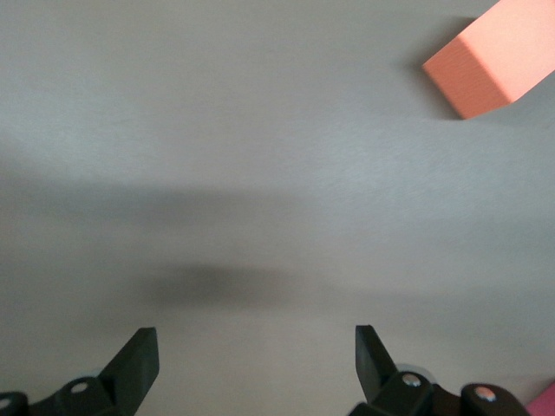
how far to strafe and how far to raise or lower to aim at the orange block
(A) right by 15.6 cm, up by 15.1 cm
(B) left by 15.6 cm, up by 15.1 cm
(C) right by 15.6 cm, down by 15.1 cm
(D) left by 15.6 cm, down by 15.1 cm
A
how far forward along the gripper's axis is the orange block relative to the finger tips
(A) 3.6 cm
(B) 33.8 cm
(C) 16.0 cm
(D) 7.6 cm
D
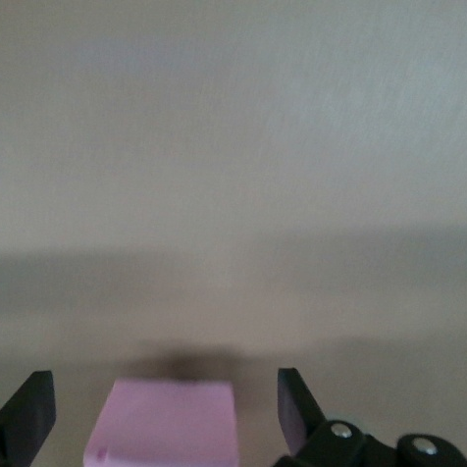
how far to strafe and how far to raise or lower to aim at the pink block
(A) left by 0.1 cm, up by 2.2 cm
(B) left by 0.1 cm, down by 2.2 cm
B
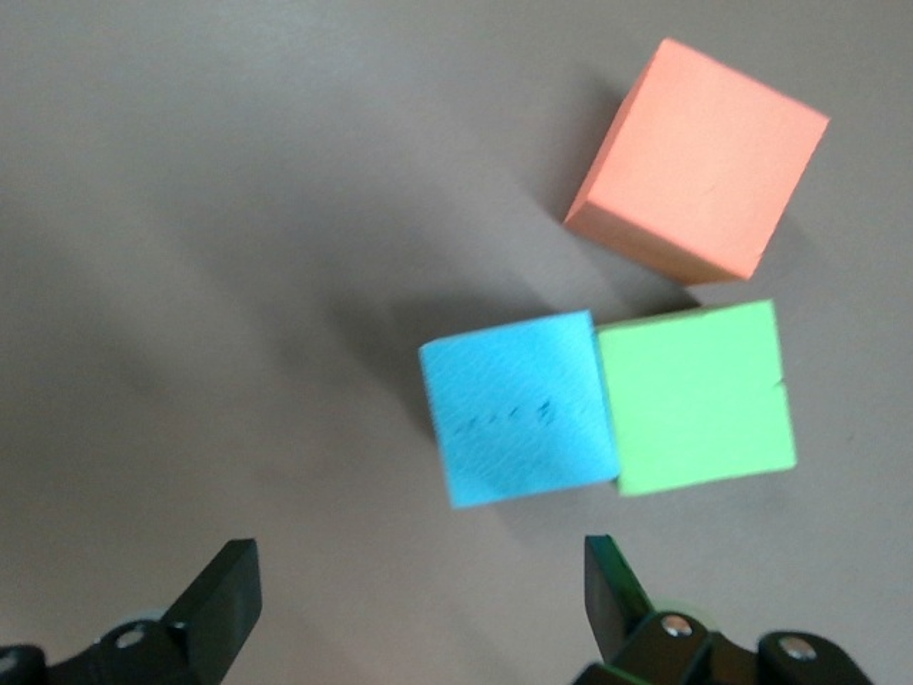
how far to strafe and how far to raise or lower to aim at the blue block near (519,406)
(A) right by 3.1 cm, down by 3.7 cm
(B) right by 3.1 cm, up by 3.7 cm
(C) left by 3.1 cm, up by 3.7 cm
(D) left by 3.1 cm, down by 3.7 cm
B
